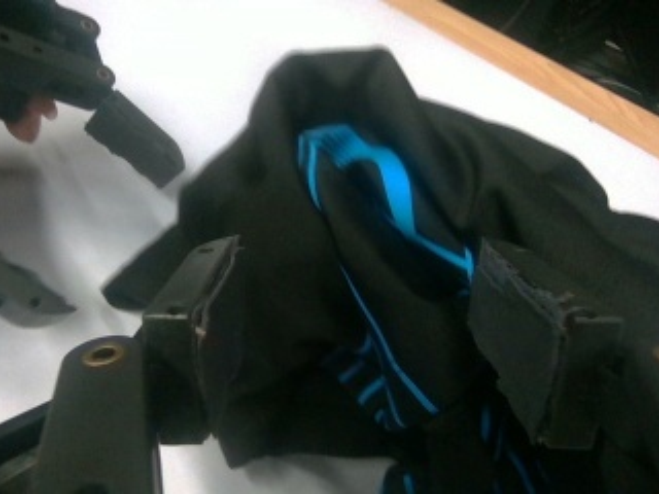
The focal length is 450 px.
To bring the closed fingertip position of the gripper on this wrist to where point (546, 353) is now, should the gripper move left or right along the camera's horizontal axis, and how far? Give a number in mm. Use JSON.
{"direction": "right", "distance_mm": 28}

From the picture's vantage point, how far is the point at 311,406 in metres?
0.134

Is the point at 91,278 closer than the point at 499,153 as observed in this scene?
No

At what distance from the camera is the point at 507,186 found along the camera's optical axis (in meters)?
0.126

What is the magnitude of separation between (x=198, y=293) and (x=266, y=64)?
271mm

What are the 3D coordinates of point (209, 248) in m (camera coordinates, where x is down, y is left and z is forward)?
(0.000, 0.025, 0.091)

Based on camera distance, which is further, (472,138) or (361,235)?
(472,138)

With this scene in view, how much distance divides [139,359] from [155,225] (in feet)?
0.495

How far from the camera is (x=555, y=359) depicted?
0.067 metres

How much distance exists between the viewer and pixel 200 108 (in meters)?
0.266

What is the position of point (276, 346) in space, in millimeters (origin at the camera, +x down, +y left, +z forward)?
(26, 14, 118)

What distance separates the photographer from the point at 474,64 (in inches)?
13.47

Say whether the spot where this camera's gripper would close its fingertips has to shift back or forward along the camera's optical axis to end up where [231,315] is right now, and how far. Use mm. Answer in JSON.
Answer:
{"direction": "back", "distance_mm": 27}

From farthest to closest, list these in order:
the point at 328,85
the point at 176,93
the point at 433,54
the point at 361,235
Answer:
the point at 433,54, the point at 176,93, the point at 328,85, the point at 361,235

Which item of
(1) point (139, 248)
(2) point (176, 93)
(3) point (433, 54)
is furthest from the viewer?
(3) point (433, 54)

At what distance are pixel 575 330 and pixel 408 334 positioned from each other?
1.69 inches

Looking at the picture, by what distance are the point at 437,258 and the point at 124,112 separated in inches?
5.52

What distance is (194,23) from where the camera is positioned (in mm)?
337

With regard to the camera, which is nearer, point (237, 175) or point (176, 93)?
point (237, 175)

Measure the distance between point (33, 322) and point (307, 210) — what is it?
0.096 m

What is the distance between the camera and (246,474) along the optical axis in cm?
14.1

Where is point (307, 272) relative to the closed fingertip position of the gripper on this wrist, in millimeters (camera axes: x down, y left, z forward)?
(0, 10, 6)

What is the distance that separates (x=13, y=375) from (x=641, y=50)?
2037 mm

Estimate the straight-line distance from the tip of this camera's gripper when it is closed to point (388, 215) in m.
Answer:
0.032

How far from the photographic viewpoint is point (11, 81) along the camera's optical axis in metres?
0.162

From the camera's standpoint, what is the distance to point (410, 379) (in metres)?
0.103

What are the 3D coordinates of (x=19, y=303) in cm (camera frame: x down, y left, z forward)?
(1.7, 9.3, 13.0)
